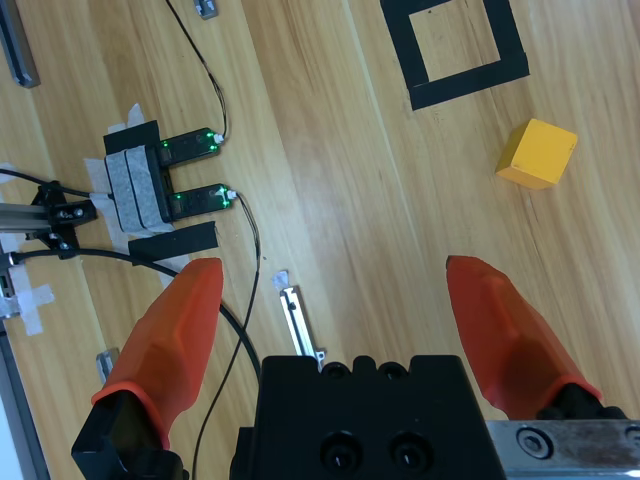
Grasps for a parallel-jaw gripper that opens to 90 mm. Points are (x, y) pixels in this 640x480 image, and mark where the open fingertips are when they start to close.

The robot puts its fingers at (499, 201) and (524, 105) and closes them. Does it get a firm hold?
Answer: Yes

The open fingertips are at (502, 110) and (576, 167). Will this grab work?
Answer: Yes

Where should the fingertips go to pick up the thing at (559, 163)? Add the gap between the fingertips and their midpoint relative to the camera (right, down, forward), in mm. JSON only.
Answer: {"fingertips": [[480, 141], [575, 174]], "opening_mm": 81, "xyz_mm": [174, -75, 325]}

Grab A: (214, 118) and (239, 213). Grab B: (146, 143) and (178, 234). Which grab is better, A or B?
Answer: B

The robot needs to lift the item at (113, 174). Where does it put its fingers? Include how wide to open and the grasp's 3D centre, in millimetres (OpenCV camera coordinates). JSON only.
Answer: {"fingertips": [[163, 134], [189, 228]], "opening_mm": 90, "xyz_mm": [-133, -62, 362]}

